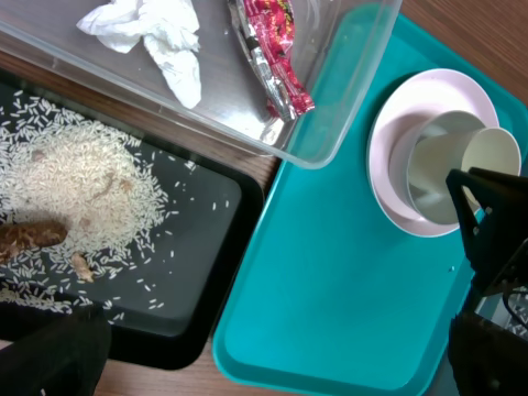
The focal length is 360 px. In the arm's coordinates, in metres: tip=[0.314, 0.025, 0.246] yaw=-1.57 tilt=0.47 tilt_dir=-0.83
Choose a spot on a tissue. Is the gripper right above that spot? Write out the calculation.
Tissue: at (161, 21)
Spot straight below the gripper: (183, 197)
Error right in the image: about -0.017 m
Error up in the image: about 0.136 m
Image right, in the arm's axes = (cos(yaw), sin(yaw)) = (cos(-1.57), sin(-1.57)) = (0.001, -1.000)
Image up, in the arm's axes = (-sin(yaw), cos(yaw)) = (1.000, 0.001)
Move = error right * image right + error up * image up = -0.017 * (0.001, -1.000) + 0.136 * (1.000, 0.001) = (0.136, 0.017) m
Goal = tip + move = (0.314, 0.025) + (0.136, 0.017) = (0.450, 0.042) m
Distance to move = sqrt(0.136^2 + 0.017^2) = 0.137 m
Lined up (within 0.02 m)? 0.137 >= 0.02, so no
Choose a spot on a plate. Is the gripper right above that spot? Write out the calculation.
Plate: at (439, 91)
Spot straight below the gripper: (183, 197)
Error right in the image: about 0.279 m
Error up in the image: about 0.110 m
Image right, in the arm's axes = (cos(yaw), sin(yaw)) = (cos(-1.57), sin(-1.57)) = (0.001, -1.000)
Image up, in the arm's axes = (-sin(yaw), cos(yaw)) = (1.000, 0.001)
Move = error right * image right + error up * image up = 0.279 * (0.001, -1.000) + 0.110 * (1.000, 0.001) = (0.110, -0.279) m
Goal = tip + move = (0.314, 0.025) + (0.110, -0.279) = (0.424, -0.254) m
Distance to move = sqrt(0.110^2 + (-0.279)^2) = 0.300 m
Lined up (within 0.02 m)? 0.300 >= 0.02, so no
